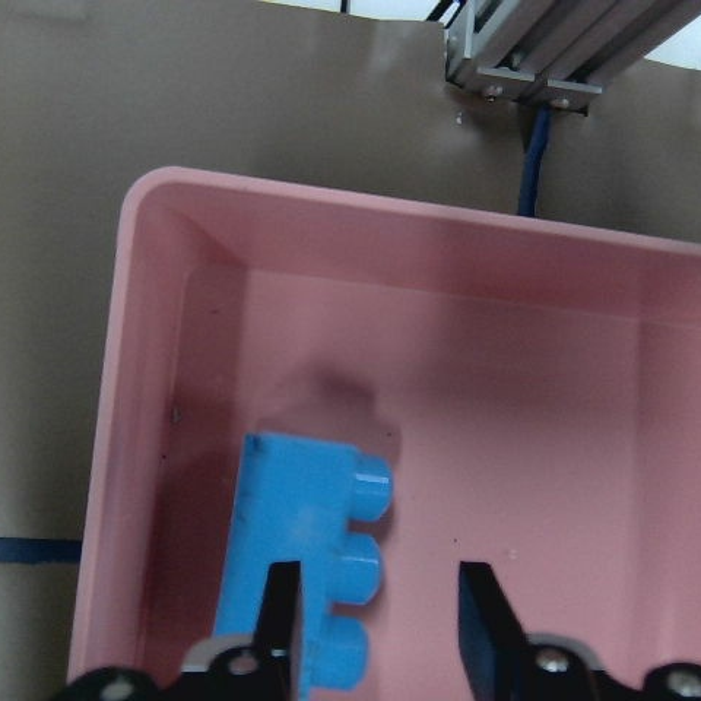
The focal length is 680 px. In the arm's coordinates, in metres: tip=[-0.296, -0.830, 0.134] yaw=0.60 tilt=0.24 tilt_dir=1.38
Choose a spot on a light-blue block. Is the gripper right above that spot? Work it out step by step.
Light-blue block: pixel (301, 488)
Going straight down, the gripper lands at: (332, 523)
Offset right in the picture ≈ -0.011 m
Offset up in the picture ≈ 0.014 m
Picture right, in the arm's axes = (cos(yaw), sin(yaw)) = (cos(0.60), sin(0.60)) = (0.825, 0.565)
Picture up, in the arm's axes = (-sin(yaw), cos(yaw)) = (-0.565, 0.825)
Move = offset right × picture right + offset up × picture up = -0.011 × (0.825, 0.565) + 0.014 × (-0.565, 0.825) = (-0.017, 0.005) m
Goal = tip + move = (-0.296, -0.830) + (-0.017, 0.005) = (-0.313, -0.825) m
Length of the move = √((-0.017)² + 0.005²) = 0.018 m
Lined up (within 0.02 m)? 0.018 < 0.02, so yes
